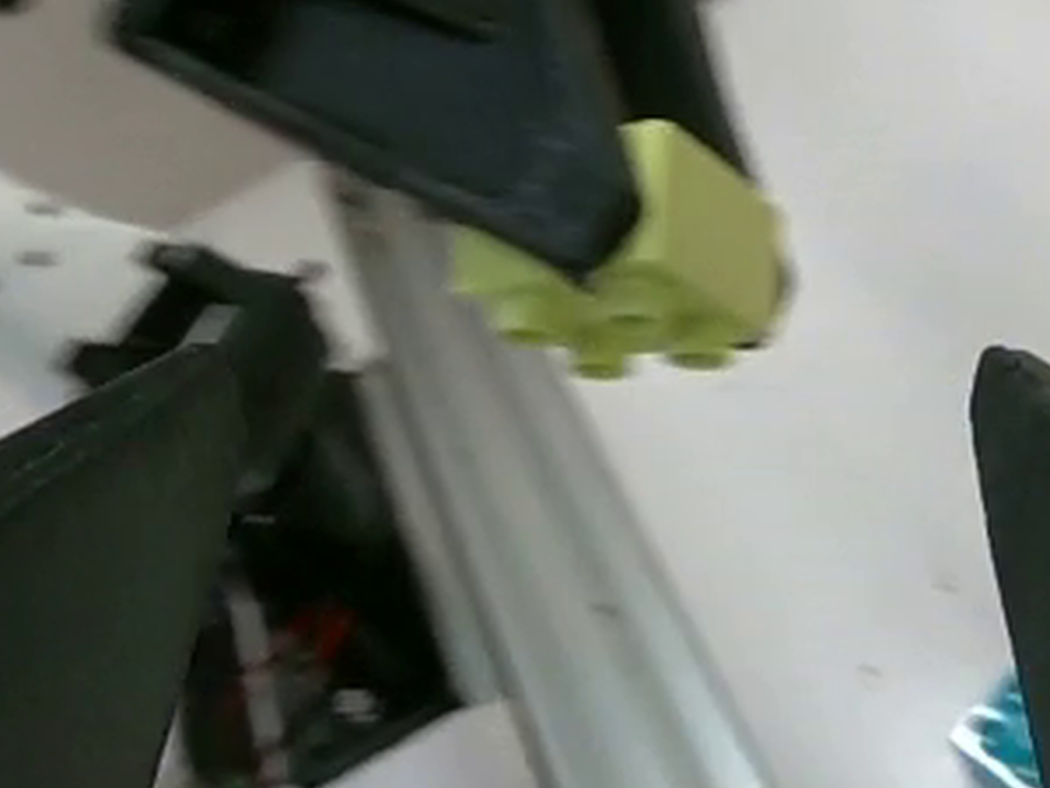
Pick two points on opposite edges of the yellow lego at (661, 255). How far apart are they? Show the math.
True size ≈ 3.7 cm
Opposite edges: (517, 341), (761, 197)
Apparent size = √((761 - 517)² + (341 - 197)²) = 283 px
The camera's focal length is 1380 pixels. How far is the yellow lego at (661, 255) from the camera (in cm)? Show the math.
Depth = focal length · true size / apparent size = 1380 · 3.7 / 283 = 18.0 cm
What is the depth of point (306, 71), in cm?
19.0
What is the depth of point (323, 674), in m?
0.514
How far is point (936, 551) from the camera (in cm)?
46.7
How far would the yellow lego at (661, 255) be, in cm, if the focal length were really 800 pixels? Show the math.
Depth = focal length · true size / apparent size = 800 · 3.7 / 283 = 10.5 cm
